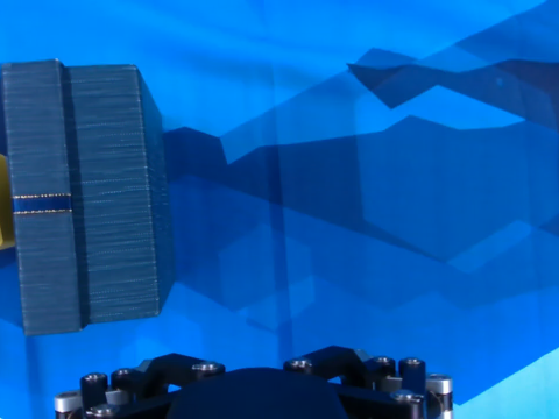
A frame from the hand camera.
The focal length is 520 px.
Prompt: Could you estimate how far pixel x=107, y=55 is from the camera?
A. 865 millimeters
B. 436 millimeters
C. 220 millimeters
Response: B. 436 millimeters

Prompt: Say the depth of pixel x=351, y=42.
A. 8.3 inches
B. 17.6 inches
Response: B. 17.6 inches

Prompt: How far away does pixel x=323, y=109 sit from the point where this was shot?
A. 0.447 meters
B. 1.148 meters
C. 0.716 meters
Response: A. 0.447 meters

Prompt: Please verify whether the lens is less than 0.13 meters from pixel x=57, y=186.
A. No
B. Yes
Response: A. No

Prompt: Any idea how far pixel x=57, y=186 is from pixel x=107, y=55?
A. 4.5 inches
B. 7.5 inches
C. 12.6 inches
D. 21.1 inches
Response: B. 7.5 inches

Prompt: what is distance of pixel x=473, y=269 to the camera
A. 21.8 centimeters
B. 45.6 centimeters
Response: B. 45.6 centimeters

